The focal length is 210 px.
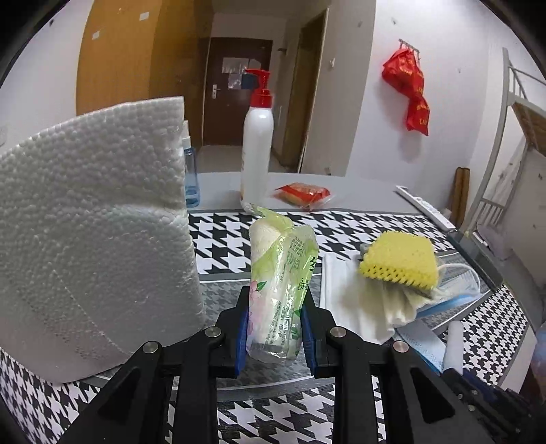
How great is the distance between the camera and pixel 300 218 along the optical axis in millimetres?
309

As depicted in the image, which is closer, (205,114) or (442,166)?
(442,166)

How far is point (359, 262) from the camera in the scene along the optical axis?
24.5 centimetres

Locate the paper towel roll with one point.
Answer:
(92, 239)

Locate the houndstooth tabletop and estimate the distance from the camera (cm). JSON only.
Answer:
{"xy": [218, 245], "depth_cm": 24.1}

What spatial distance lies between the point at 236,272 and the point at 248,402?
129mm

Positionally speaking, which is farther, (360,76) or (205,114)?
(205,114)

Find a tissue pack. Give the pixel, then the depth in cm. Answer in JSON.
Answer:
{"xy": [281, 287], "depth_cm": 9.9}

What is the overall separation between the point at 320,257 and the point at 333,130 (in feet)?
4.827

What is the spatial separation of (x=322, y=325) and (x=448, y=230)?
1.421 feet

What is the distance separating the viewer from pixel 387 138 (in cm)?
117.4

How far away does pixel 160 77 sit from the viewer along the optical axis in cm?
92.5

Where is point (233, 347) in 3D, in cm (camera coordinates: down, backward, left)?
(4.3, -7.3, 1.6)

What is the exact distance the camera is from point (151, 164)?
0.221 feet

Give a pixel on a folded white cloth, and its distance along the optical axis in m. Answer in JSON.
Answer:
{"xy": [344, 293], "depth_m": 0.201}

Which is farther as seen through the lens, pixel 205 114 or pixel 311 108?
pixel 205 114

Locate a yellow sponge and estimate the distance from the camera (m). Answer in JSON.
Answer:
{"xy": [399, 259], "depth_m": 0.152}

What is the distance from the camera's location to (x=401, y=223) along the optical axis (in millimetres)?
343

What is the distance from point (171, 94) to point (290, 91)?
5.206 ft

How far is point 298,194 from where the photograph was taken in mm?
328

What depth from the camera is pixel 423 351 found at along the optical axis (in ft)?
0.456

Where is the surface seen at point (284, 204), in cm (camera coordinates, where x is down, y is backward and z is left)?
(-5.4, -33.6, -1.5)
